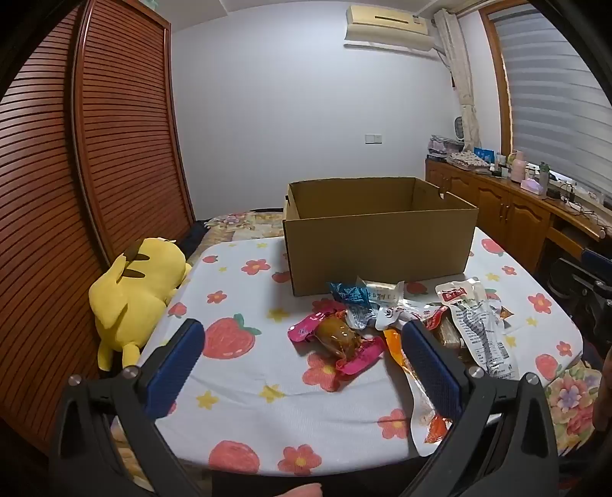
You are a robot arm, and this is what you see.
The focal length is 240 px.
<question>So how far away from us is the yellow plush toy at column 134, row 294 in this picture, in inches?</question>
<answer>Estimated at 21.2 in.</answer>
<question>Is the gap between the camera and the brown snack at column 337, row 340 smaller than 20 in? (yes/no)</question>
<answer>Yes.</answer>
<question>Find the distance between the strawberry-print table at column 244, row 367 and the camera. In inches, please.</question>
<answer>Approximately 9.7 in.</answer>
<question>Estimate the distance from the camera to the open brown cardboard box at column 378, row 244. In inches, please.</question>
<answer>It's roughly 12.6 in from the lens.</answer>
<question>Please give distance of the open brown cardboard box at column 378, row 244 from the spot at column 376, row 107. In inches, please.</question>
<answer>84.3 in</answer>
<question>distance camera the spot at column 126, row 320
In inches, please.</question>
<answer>Approximately 19.1 in.</answer>
